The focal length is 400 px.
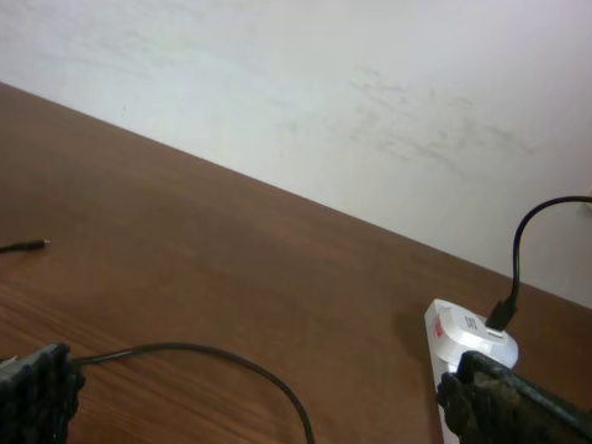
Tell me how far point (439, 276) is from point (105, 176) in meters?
0.46

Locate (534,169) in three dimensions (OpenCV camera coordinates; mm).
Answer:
(324, -72, 567)

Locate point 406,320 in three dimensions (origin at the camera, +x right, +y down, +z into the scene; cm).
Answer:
(11.9, 10.7, 44.6)

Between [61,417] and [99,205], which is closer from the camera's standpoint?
[61,417]

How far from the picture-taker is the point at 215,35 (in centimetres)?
55.5

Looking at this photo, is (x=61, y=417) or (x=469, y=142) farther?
(x=469, y=142)

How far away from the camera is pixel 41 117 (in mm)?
570

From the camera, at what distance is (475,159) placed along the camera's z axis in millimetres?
573

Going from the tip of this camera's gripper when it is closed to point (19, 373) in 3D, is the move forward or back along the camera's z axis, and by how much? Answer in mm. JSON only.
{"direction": "back", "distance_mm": 23}

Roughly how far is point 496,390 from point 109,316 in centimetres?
29.5

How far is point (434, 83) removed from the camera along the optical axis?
540 mm

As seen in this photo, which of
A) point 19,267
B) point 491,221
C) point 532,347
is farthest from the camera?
point 491,221

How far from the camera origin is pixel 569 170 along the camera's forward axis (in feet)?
1.84

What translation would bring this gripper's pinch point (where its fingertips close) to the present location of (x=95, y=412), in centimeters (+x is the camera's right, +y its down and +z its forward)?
(-11.7, 8.4, 14.4)

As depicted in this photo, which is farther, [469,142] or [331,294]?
[469,142]

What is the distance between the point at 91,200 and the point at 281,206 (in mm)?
256

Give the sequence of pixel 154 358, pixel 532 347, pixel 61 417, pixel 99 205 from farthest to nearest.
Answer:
pixel 532 347, pixel 99 205, pixel 154 358, pixel 61 417

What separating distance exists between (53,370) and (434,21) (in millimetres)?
560

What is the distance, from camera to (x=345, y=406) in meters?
0.31

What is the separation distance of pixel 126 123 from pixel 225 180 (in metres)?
0.20

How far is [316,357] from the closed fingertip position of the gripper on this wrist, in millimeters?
268

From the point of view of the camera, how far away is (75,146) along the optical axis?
531 mm

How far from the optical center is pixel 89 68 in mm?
603

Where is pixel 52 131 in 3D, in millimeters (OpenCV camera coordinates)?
(-347, -129, 543)

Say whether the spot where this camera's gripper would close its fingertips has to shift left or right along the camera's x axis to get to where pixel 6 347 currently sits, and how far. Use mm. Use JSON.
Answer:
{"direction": "left", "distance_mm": 187}

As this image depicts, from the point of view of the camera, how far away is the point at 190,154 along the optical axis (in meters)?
0.63

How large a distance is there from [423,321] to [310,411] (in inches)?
8.12
